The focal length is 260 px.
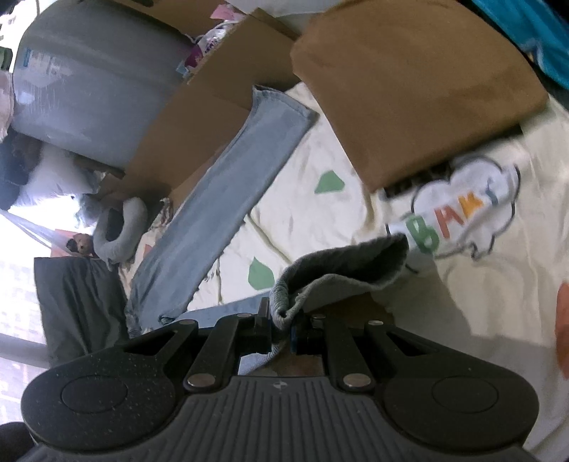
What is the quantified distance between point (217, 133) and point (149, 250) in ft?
1.455

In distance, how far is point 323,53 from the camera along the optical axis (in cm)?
28.9

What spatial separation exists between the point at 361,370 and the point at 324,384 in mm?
11

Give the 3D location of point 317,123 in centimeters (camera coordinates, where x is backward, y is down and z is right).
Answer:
(-43.8, -20.1, 6.9)

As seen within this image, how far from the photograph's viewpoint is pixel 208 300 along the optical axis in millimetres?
555

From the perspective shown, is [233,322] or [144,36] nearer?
[233,322]

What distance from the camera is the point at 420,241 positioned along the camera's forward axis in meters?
0.262

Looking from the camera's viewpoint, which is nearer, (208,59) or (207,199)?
(208,59)

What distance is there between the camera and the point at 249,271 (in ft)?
1.580

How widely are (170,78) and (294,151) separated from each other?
1.418ft

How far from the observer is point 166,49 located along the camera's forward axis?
0.573 meters

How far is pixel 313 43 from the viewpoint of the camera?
12.08 inches

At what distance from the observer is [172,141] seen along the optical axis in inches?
27.10

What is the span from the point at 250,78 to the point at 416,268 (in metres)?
0.488

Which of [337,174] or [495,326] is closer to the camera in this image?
[495,326]

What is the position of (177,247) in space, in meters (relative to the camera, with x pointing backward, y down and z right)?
(-0.719, 0.034, -0.289)

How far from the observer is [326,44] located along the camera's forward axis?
28.9 centimetres
